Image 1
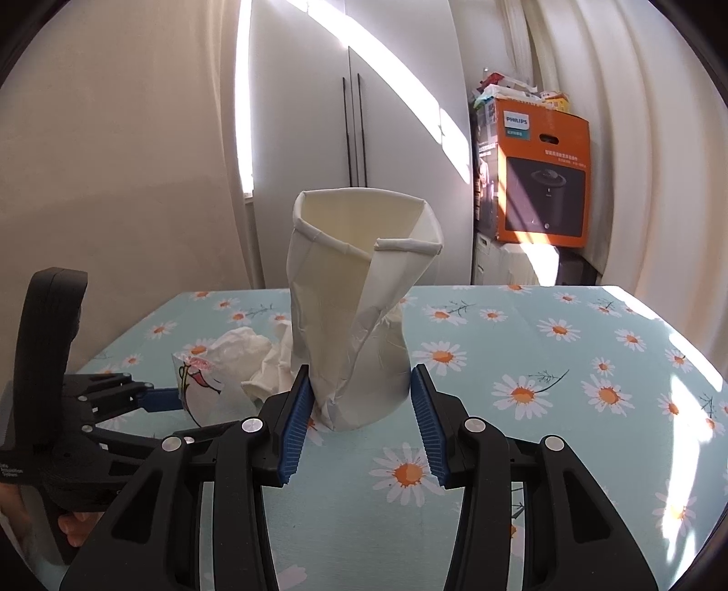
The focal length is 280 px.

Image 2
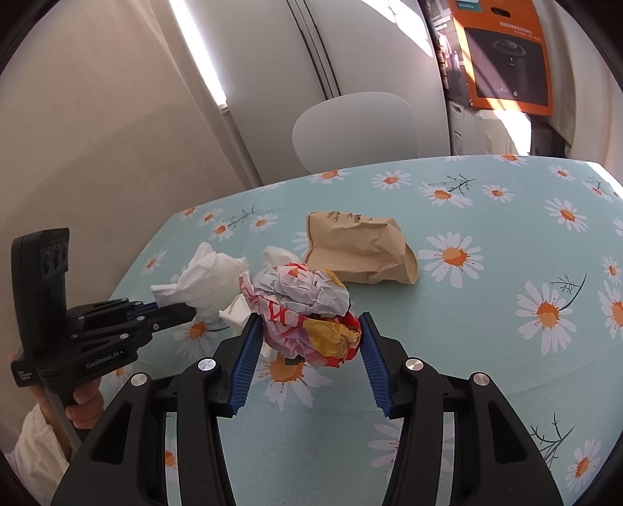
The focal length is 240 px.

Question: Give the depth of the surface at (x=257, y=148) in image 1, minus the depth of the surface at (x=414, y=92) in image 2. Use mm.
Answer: 320 mm

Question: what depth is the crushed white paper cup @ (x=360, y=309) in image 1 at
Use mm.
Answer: 89 mm

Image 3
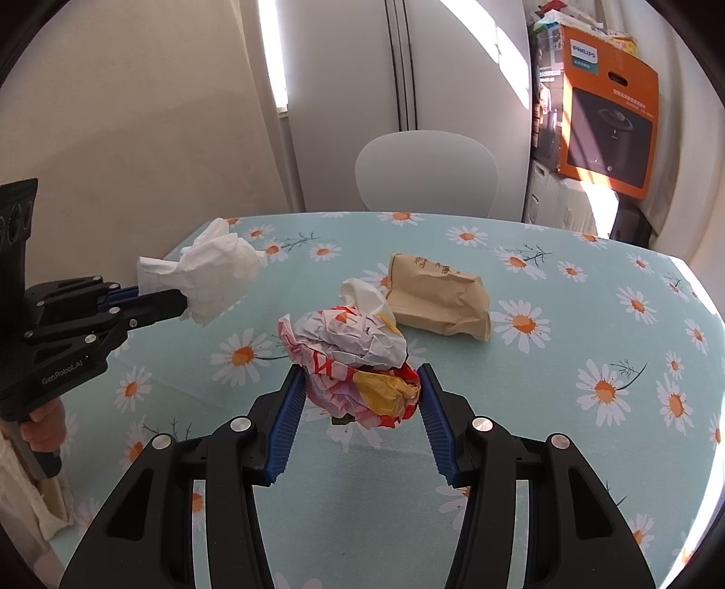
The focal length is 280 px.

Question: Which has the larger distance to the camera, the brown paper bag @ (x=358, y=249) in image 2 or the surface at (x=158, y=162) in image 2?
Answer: the surface at (x=158, y=162) in image 2

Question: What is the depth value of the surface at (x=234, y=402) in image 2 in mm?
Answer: 65 mm

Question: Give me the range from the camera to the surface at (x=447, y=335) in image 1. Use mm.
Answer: 328 mm

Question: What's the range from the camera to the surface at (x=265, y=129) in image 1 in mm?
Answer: 1033 mm

